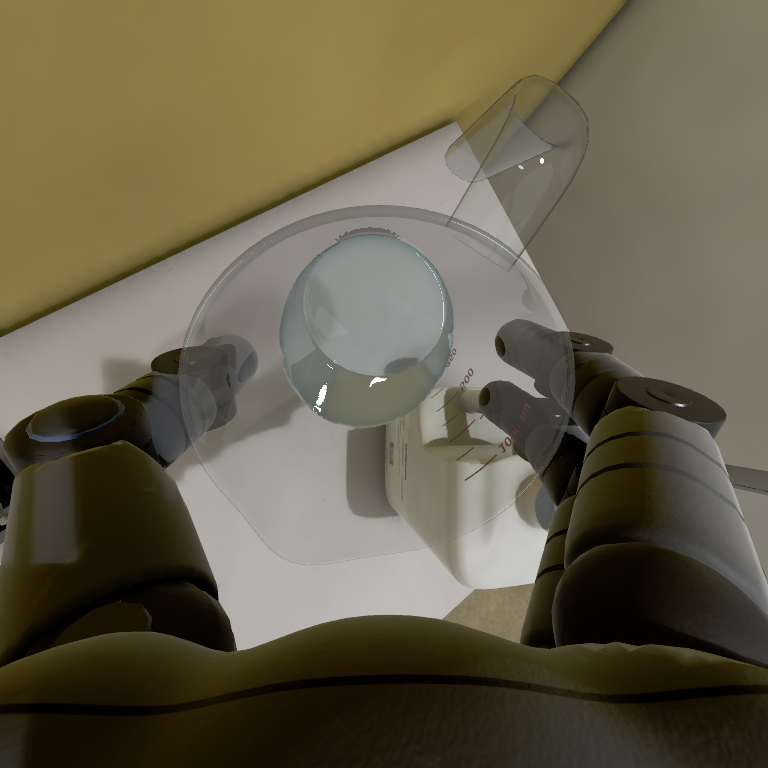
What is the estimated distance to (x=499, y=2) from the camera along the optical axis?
0.341 metres

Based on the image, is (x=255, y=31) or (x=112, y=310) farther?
(x=112, y=310)

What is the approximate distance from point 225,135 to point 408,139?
29.6 cm

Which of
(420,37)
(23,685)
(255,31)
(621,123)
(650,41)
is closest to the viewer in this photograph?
(23,685)

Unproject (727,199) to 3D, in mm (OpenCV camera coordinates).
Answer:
(530, -285, 518)

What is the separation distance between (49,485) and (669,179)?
82.1 centimetres

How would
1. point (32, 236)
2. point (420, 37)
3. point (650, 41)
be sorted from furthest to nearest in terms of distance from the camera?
point (650, 41) > point (420, 37) > point (32, 236)

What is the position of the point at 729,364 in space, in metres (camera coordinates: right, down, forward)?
(0.660, -0.037, 0.642)

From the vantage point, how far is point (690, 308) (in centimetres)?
64.4

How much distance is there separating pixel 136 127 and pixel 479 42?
0.377 metres

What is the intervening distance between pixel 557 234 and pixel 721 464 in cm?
88.0

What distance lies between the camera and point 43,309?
369mm

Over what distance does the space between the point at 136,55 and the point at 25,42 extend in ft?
0.172

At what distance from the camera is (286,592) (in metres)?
0.428

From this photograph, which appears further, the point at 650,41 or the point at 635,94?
the point at 635,94

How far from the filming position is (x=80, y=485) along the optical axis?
6.3cm

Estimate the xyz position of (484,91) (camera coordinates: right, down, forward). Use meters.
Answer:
(0.147, -0.427, 0.490)

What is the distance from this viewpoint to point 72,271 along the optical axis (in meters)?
0.341

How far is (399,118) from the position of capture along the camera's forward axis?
42.8 centimetres

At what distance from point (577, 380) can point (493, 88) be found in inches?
23.45

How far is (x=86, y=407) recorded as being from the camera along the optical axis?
0.081 meters

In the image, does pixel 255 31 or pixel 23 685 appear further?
pixel 255 31

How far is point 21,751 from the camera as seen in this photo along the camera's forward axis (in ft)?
0.084
